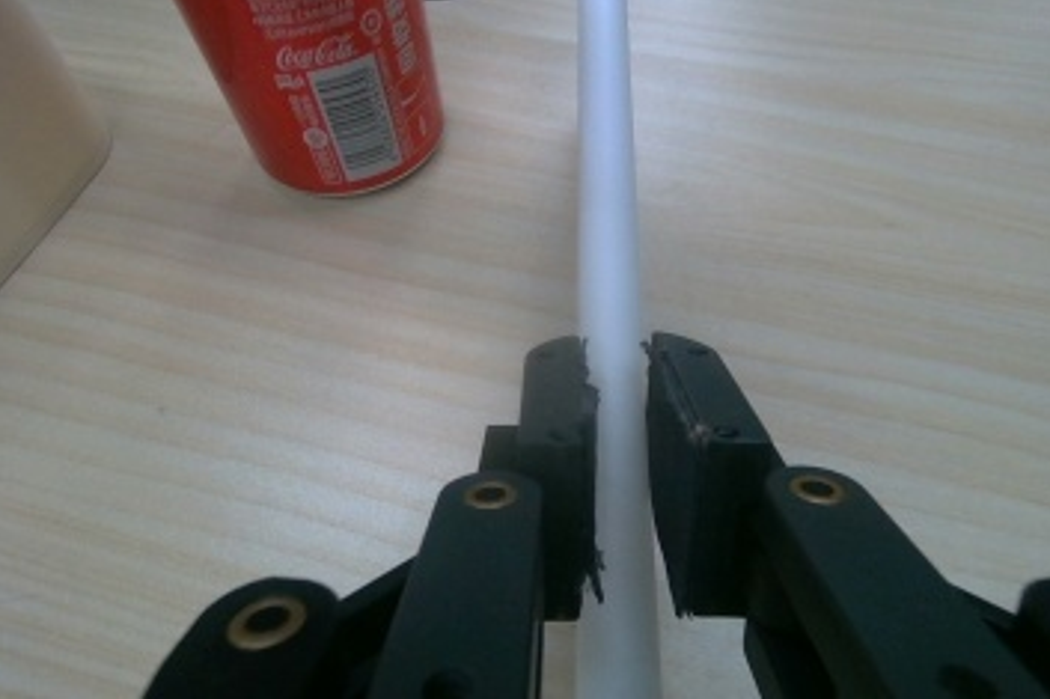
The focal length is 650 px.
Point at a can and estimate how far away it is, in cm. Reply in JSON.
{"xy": [316, 52], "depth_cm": 14.3}
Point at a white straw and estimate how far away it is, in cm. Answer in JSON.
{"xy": [620, 664], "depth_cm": 8.0}
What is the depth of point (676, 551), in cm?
8.1
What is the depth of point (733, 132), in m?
0.197
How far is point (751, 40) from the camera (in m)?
0.221
